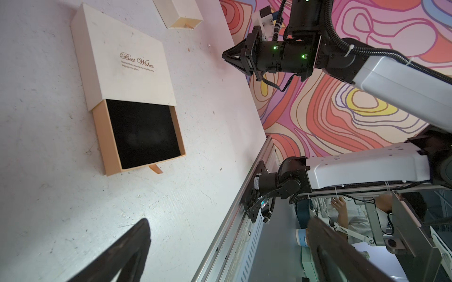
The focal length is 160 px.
**Question:** up or down in the cam view to aim at the open jewelry box at (125, 56)
**Answer:** Up.

**Question:** The open jewelry box at (125, 56), left of the hand or right of it?
**Answer:** Left.

**Question:** Question for the scene: gripper goes 20 centimetres ahead in its facing direction — is the open jewelry box at (125, 56) still beyond it?
**Answer:** No.

